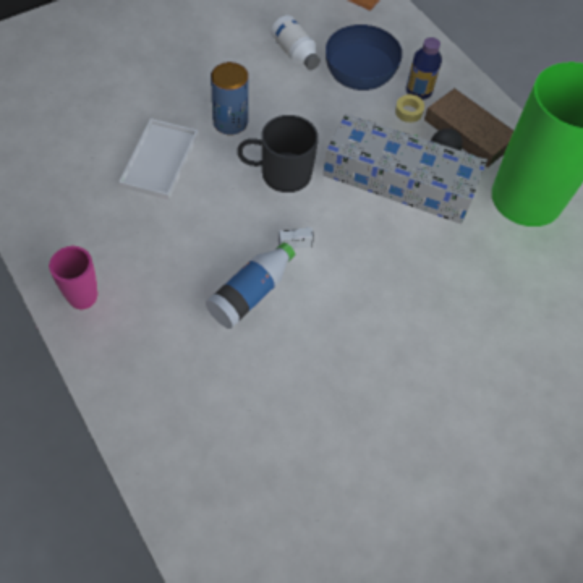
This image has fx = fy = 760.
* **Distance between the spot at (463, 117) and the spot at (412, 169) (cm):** 19.4
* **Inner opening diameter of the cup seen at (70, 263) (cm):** 5.5
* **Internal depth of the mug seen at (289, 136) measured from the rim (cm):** 9.1
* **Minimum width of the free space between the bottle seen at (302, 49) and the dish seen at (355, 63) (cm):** 1.0
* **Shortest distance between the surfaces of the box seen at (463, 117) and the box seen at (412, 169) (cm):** 4.7
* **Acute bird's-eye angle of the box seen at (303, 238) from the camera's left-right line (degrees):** 10
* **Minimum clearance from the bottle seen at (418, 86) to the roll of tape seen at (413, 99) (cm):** 1.1
